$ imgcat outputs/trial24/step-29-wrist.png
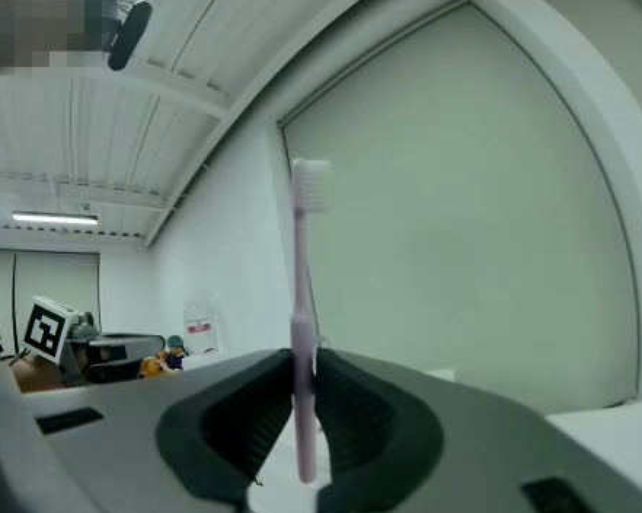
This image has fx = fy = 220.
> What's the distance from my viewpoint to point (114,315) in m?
3.03 metres
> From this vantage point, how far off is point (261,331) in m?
1.40 metres
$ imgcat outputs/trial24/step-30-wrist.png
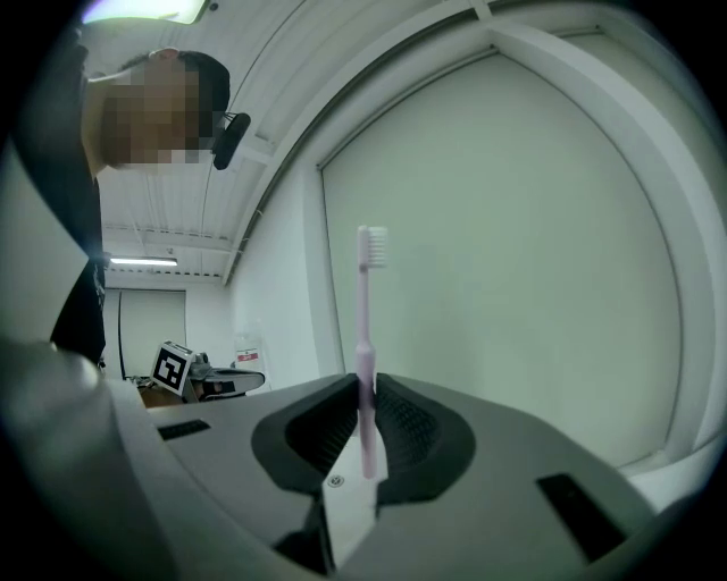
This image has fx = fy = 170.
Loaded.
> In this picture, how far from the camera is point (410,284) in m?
0.70 metres
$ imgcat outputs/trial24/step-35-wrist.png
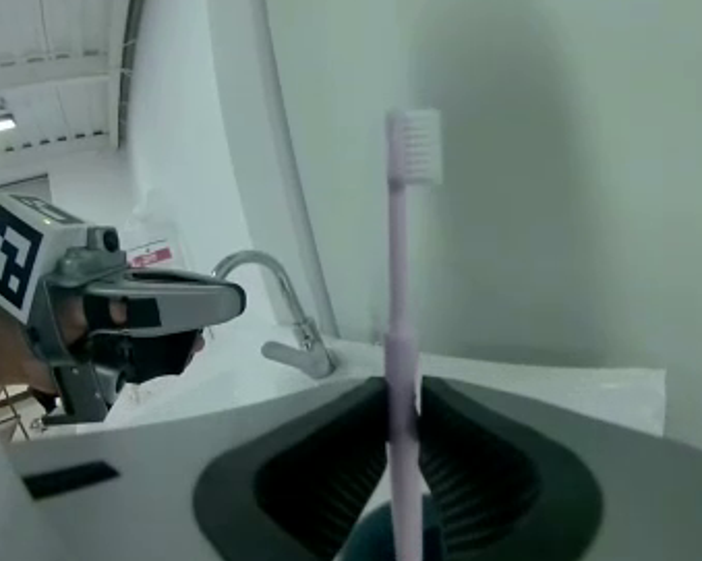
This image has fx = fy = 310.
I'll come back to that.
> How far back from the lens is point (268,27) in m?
0.71 metres
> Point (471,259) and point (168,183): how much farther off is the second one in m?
0.97 metres
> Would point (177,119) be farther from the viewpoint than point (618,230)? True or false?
True
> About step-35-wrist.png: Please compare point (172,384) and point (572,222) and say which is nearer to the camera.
Point (572,222)
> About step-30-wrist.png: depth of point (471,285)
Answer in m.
0.54 metres
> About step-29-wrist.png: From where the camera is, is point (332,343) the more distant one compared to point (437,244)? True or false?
True
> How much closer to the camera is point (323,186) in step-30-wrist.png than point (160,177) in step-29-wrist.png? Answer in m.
0.99 metres
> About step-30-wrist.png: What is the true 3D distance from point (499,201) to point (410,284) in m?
0.46 metres
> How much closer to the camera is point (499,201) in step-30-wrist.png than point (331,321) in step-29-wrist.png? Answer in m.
0.78 metres
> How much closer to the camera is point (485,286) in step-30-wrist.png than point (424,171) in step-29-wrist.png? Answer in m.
0.43 metres
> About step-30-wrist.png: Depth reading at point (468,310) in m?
0.54 metres
